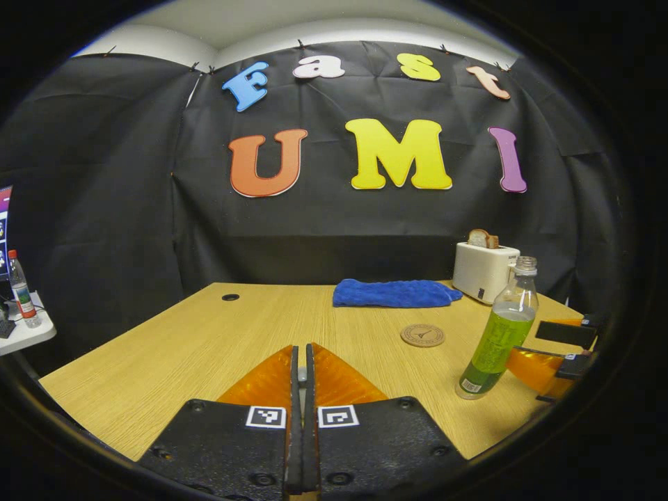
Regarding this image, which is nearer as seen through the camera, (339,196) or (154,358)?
(154,358)

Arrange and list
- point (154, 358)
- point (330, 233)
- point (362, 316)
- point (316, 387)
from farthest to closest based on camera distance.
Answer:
point (330, 233)
point (362, 316)
point (154, 358)
point (316, 387)

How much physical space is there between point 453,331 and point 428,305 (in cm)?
13.4

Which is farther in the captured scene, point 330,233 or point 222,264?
point 222,264

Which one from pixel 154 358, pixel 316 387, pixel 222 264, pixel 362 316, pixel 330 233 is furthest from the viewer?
pixel 222 264

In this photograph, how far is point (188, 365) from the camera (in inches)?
9.71

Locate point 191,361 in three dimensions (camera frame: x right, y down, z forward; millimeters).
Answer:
(-222, 205, 260)

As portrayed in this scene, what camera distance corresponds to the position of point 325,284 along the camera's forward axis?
736 mm

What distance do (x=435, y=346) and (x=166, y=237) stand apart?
96.9 centimetres

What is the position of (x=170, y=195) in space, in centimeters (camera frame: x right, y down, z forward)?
(-67.3, -27.2, 71.9)

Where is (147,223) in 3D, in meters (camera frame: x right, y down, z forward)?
(-0.713, -0.131, 0.630)

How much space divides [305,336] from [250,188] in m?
0.62

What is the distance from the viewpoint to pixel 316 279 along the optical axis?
736 mm

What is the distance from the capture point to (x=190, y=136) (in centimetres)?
71.9

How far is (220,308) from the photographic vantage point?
1.659 ft

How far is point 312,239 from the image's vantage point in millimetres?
707

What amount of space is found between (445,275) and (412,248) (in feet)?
0.54

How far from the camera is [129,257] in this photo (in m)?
0.56

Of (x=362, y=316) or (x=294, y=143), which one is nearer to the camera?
(x=362, y=316)

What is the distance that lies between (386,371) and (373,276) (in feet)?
1.48

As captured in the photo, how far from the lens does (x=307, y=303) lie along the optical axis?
1.886ft

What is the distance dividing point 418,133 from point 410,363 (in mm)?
758

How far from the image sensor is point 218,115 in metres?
0.72
